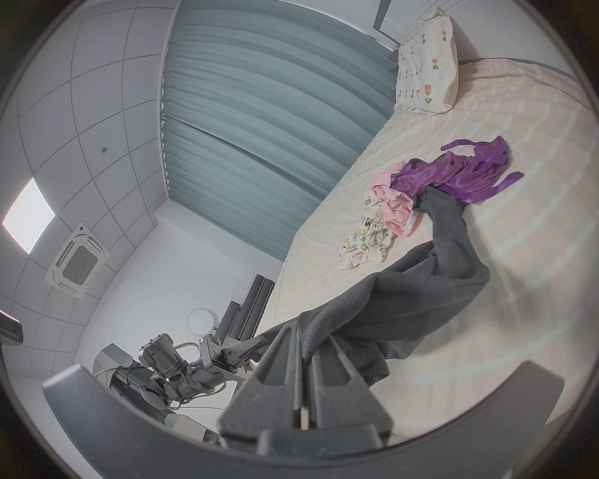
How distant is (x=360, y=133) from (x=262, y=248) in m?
2.52

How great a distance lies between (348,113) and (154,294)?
12.275 ft

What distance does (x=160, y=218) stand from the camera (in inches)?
101.05

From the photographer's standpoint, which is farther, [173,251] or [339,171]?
[173,251]

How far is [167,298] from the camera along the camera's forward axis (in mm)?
2231

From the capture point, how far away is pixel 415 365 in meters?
0.20

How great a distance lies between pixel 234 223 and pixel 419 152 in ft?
9.22

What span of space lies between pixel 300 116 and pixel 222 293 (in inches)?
115.40

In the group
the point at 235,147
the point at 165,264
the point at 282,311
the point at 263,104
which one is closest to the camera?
the point at 282,311

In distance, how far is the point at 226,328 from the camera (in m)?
2.25

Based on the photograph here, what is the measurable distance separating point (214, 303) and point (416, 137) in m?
3.25

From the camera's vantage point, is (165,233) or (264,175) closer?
(264,175)

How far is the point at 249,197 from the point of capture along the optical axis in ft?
7.35

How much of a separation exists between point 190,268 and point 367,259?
124.38 inches

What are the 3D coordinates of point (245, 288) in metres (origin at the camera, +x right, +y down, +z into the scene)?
(-1.030, 0.934, 2.919)

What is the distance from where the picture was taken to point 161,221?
2612mm

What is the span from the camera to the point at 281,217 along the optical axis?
2.38 metres

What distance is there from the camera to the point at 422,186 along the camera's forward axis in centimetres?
32.3

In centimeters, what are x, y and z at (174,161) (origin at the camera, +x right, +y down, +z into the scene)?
(-198.4, -124.7, 201.9)

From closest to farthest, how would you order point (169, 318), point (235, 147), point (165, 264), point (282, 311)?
point (282, 311), point (235, 147), point (169, 318), point (165, 264)

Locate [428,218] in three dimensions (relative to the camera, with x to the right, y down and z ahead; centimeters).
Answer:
(32.0, -5.4, 33.4)

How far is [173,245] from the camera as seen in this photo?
2679mm

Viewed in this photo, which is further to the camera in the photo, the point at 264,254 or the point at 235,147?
the point at 264,254
